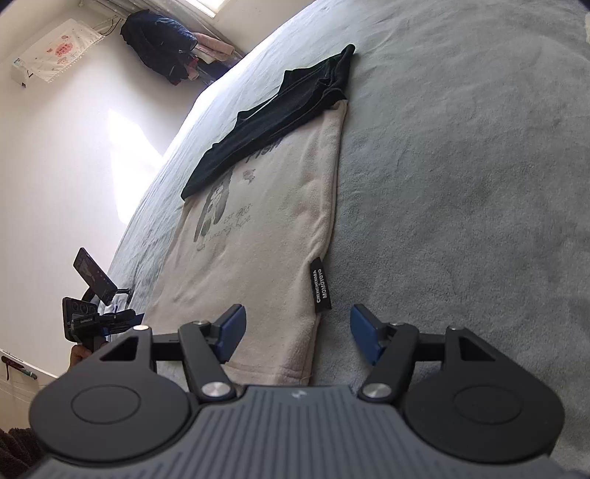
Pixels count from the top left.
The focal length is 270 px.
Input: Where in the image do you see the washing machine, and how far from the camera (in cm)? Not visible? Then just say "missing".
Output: missing
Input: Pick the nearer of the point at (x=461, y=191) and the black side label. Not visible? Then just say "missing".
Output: Pretty sure it's the point at (x=461, y=191).
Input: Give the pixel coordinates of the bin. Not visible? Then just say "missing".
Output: missing
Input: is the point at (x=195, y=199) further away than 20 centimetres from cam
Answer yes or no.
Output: yes
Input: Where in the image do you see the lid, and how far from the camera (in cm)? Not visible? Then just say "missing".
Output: missing
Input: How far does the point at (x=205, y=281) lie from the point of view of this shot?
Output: It's roughly 30.6 centimetres from the lens.
